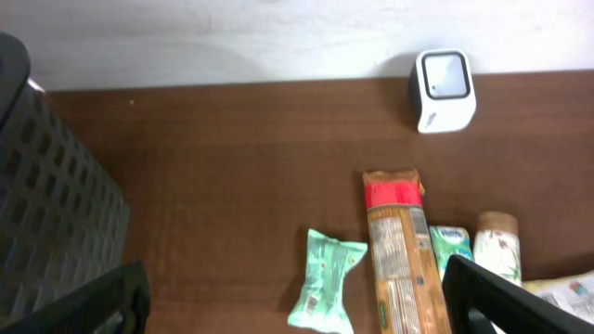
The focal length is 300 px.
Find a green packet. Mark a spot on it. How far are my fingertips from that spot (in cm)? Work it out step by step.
Where the fingertips would meet: pixel (295, 274), depth ~ 9.5 cm
Green packet: pixel (450, 239), depth ~ 42.2 cm
Forward = object depth - fingertip depth = 42.2 - 9.5 = 32.7 cm
Right of the fingertips ~ 21.5 cm
Down from the fingertips ~ 6.8 cm
Straight-line distance = sqrt(forward**2 + right**2 + down**2) = sqrt(32.7**2 + 21.5**2 + 6.8**2) = 39.7 cm
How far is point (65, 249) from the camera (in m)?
0.330
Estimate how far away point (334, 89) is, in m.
0.607
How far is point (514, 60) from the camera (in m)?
0.579
